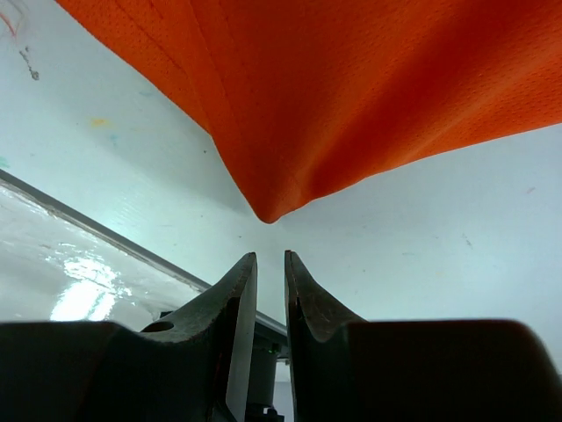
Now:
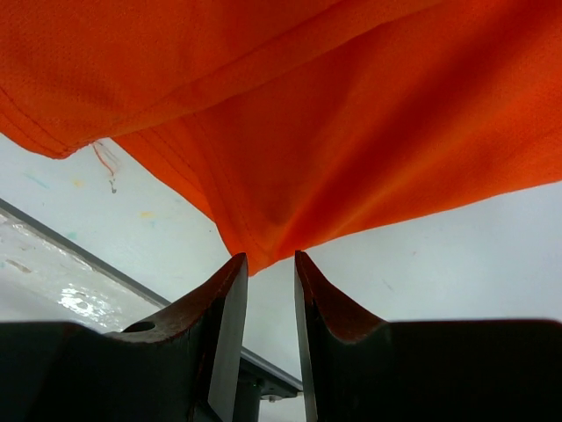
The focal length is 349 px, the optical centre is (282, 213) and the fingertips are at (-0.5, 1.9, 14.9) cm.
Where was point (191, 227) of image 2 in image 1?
[175, 144]
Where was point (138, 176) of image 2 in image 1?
[68, 44]
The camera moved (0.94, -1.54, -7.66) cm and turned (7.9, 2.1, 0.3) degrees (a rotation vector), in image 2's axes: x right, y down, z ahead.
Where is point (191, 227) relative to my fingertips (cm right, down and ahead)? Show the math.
In image 1: (175, 144)
Lens distortion: small
Without the rotation = (175, 144) rotated by (-7.9, -2.1, -0.3) degrees = (163, 193)
Parallax in y = 193 - 227 = -34 px
Pixels from centre = 193 - 213 = -20 px
Depth = (focal length * move down - pixels from centre * move ahead) / parallax = (349 * (-1.54) - (-20) * (-7.66)) / (-34) = (-537.46 - 153.2) / (-34) = -690.66 / (-34) = 20.3 cm
Right of the camera = (x - centre x) * depth / focal length = (191 - 282) * 20.3 / 349 = -5.3 cm
Down from the camera = (y - centre y) * depth / focal length = (227 - 213) * 20.3 / 349 = 0.8 cm
From the fingertips = (right, down, depth) - fingertips = (-5.3, 0.8, 20.3) - (-0.5, 1.9, 14.9) = (-4.8, -1.1, 5.4) cm
Would closing now pinch that exact spot? no
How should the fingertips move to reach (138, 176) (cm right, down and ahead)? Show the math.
In image 1: (68, 44)
Lens distortion: small
Without the rotation = (68, 44) rotated by (-7.9, -2.1, -0.3) degrees = (62, 98)
Parallax in y = 98 - 176 = -78 px
Pixels from centre = 98 - 213 = -115 px
Depth = (focal length * move down - pixels from centre * move ahead) / parallax = (349 * (-1.54) - (-115) * (-7.66)) / (-78) = (-537.46 - 880.9) / (-78) = -1418.36 / (-78) = 18.2 cm
Right of the camera = (x - centre x) * depth / focal length = (138 - 282) * 18.2 / 349 = -7.5 cm
Down from the camera = (y - centre y) * depth / focal length = (176 - 213) * 18.2 / 349 = -1.9 cm
From the fingertips = (right, down, depth) - fingertips = (-7.5, -1.9, 18.2) - (-0.5, 1.9, 14.9) = (-7.0, -3.8, 3.3) cm
Would closing now pinch that exact spot? no
